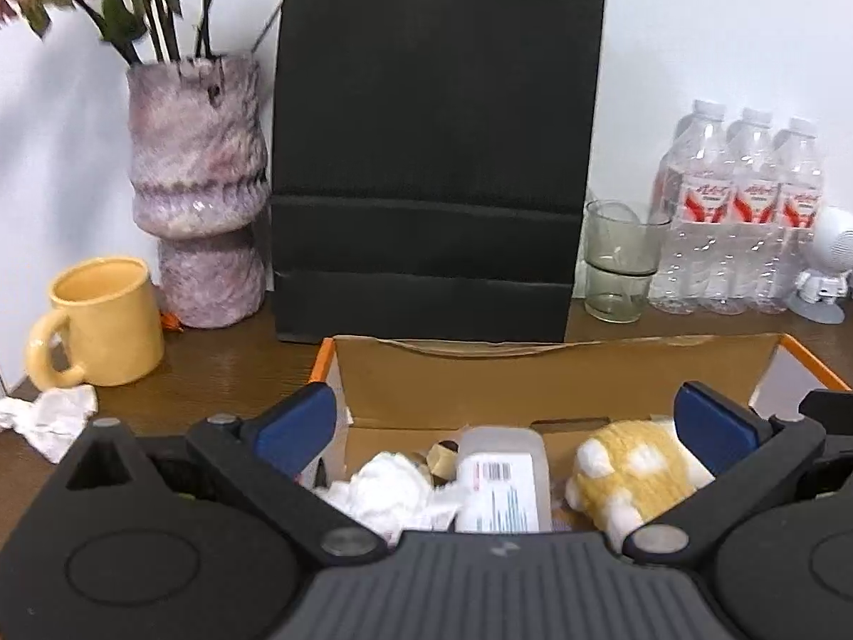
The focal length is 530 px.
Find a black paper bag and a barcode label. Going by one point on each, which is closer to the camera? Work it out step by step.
Black paper bag: at (438, 134), depth: about 40.1 cm
Barcode label: at (503, 474), depth: about 21.8 cm
Depths: 21.8 < 40.1
Closer to the camera: barcode label
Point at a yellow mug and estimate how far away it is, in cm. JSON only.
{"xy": [99, 322], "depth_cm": 31.2}
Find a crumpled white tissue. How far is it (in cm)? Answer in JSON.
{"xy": [387, 490], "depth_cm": 20.0}
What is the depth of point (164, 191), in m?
0.369
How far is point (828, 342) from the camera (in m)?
0.511
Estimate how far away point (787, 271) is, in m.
0.570
